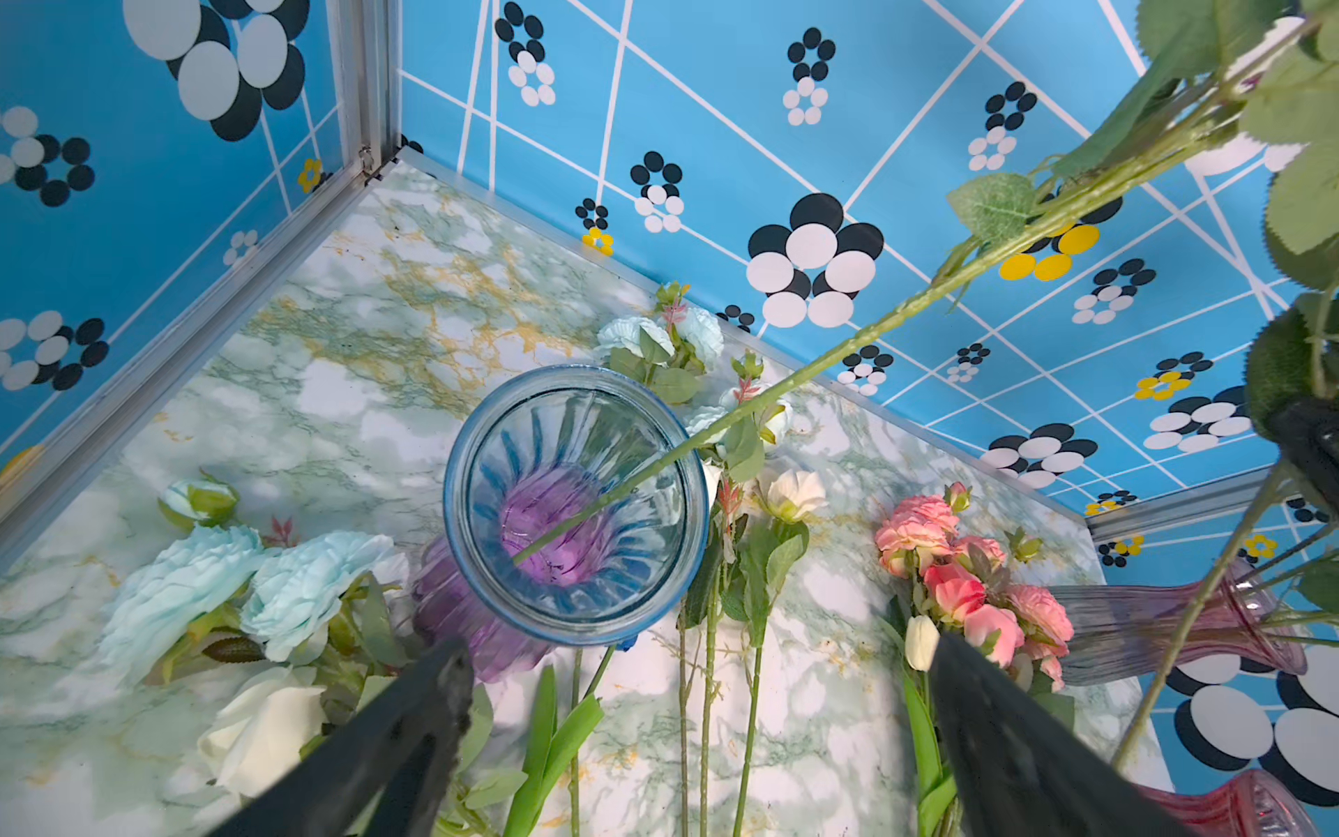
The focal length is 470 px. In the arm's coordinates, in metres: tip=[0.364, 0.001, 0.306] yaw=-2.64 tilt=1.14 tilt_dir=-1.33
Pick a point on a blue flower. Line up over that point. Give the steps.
Blue flower: at (206, 565)
Where the gripper would land: (484, 711)
Error right in the picture ≈ -0.149 m
Error up in the picture ≈ 0.054 m
Picture right, in the arm's axes = (cos(yaw), sin(yaw)) = (cos(-2.64), sin(-2.64)) = (-0.877, -0.481)
Picture up, in the arm's axes = (-sin(yaw), cos(yaw)) = (0.481, -0.877)
Move = error right × picture right + error up × picture up = -0.149 × (-0.877, -0.481) + 0.054 × (0.481, -0.877) = (0.157, 0.024) m
Target = tip + move = (0.364, 0.001) + (0.157, 0.024) = (0.521, 0.025) m
Distance to move = √(0.157² + 0.024²) = 0.159 m
Lined up already (within 0.02 m)? 0.159 ≥ 0.02, so no
